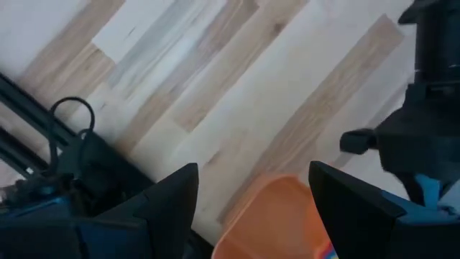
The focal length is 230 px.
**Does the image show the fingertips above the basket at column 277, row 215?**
yes

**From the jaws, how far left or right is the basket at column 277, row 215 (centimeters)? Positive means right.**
+5.3

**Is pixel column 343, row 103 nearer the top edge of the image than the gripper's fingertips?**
yes

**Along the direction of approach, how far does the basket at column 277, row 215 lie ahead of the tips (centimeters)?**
17.4

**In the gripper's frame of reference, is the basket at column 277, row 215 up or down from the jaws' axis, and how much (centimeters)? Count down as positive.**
+16.9

